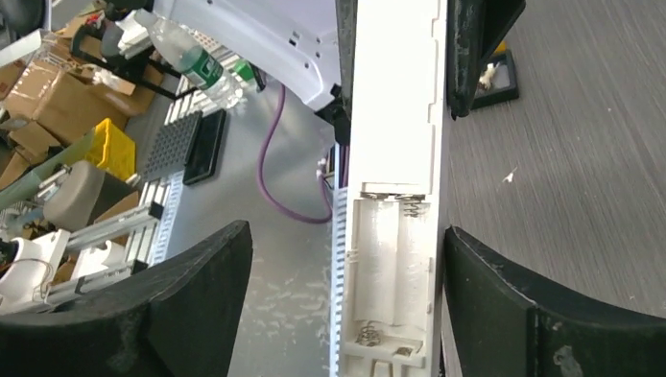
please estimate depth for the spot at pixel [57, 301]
It's roughly 81.7 cm from the lens.

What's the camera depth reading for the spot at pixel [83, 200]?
It's about 184.3 cm away.

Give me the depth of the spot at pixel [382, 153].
Around 12.6 cm.

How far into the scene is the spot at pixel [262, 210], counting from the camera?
Estimated at 65.6 cm.

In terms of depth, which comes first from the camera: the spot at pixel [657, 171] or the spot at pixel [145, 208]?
The spot at pixel [657, 171], by the look of it.

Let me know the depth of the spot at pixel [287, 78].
Looks like 44.5 cm.

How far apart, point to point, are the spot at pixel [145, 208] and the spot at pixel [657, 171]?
Around 78.7 cm.

